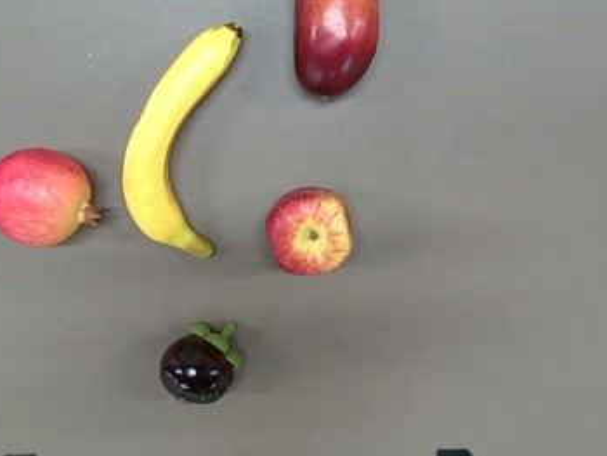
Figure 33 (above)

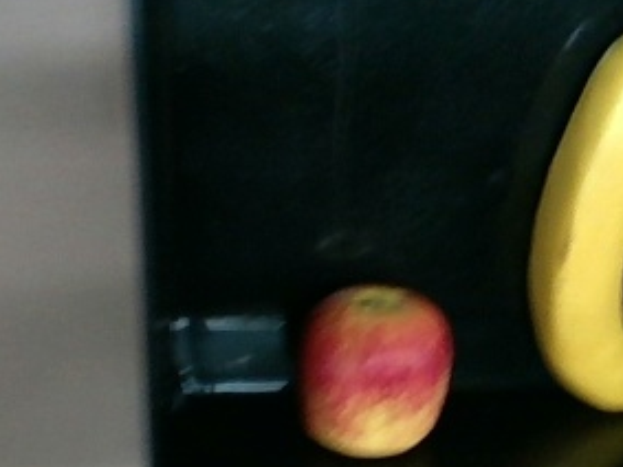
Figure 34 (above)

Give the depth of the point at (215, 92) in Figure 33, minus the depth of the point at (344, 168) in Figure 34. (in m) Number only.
0.151
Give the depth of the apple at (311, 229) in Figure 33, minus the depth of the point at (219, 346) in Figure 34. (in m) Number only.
0.097
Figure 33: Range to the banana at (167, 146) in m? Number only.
0.524
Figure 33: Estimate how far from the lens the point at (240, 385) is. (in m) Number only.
0.602
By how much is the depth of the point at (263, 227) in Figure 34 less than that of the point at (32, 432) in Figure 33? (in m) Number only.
0.206
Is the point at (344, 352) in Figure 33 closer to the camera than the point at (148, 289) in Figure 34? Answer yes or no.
no
